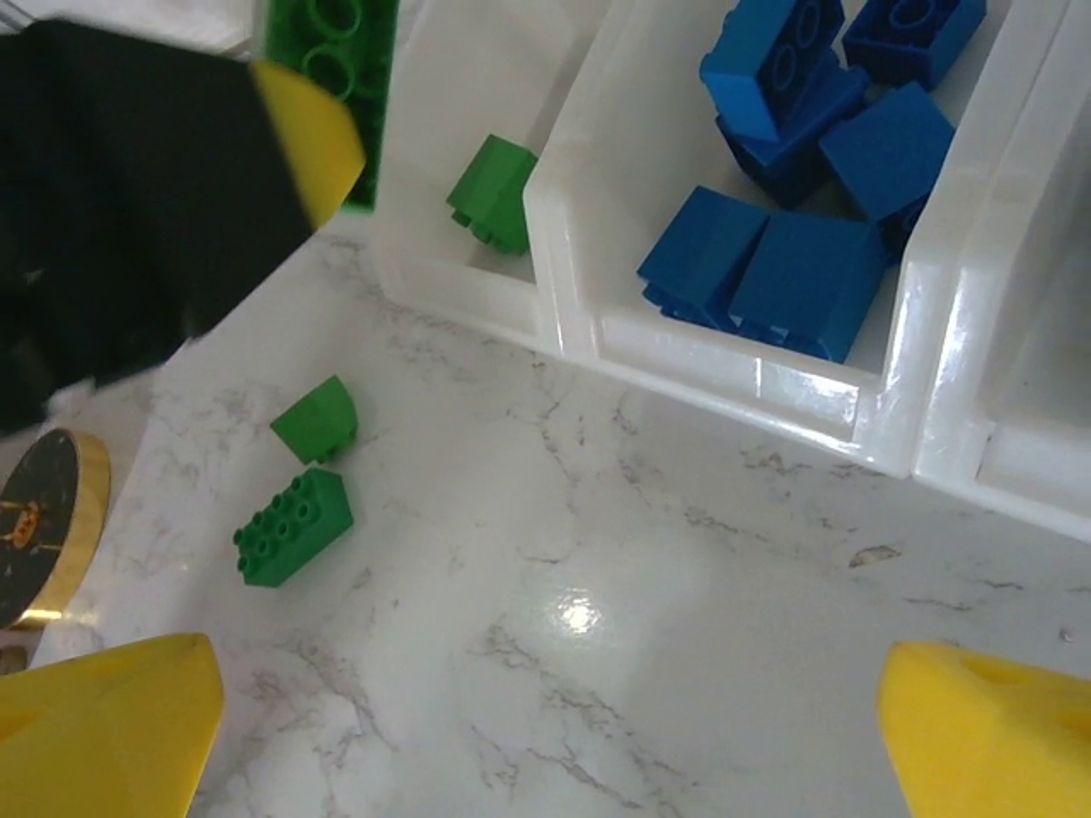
[request] If this photo were turned upside down, which would then appear lower in it: the blue lego at column 904, row 41 or the green brick at column 309, row 515?
[reply] the blue lego
[request] Name the side of the green brick at column 309, row 515 where the blue lego at column 904, row 41 isn't, left or right.
[reply] left
[request] If the camera image is displayed rotated a half-turn, which side, left or right, would the green brick at column 309, row 515 be on relative to the blue lego at column 904, row 41?
[reply] right
[request] Is it correct to say that the green brick at column 309, row 515 sits farther from the camera than the blue brick at column 808, row 288?
[reply] yes
[request] Were both items moved onto the same ray from the camera without changing their distances, which would be the occluder, the green brick at column 309, row 515 or the blue brick at column 808, row 288?
[reply] the blue brick
[request] Treating the image as a 2D array with row 0 at the bottom, is the blue lego at column 904, row 41 in a lower-numbered row than the green brick at column 309, row 515?
[reply] no
